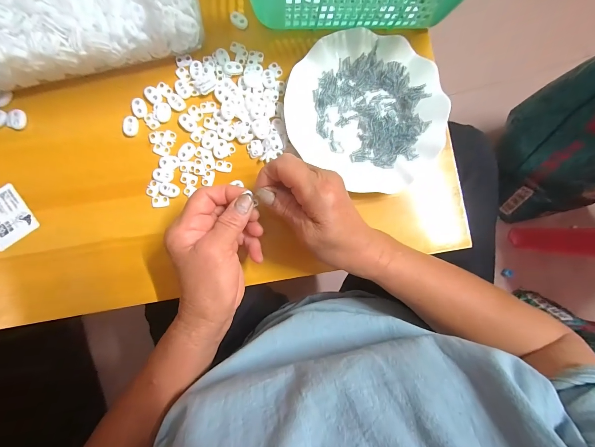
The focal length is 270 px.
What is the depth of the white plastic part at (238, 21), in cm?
32.5
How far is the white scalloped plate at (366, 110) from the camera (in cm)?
31.5
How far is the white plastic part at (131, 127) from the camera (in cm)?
30.5
